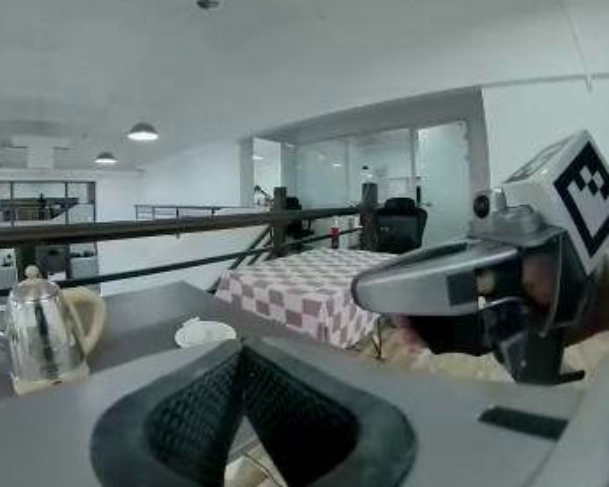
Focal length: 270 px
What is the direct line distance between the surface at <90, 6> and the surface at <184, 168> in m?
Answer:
approximately 3.68 m
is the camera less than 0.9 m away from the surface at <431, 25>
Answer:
no
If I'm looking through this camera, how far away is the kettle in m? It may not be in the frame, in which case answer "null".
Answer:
approximately 0.32 m
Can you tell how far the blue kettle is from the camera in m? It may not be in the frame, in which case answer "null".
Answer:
null
